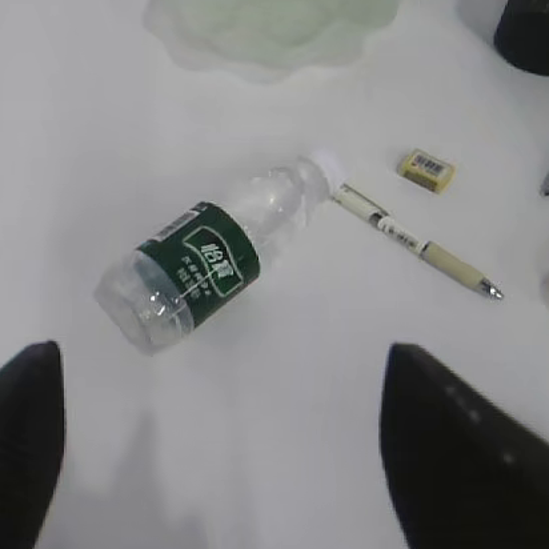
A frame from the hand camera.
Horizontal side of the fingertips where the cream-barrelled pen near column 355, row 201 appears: right
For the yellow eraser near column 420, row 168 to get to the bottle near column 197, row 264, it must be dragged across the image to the left.
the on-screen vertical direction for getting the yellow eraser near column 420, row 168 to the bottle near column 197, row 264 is down
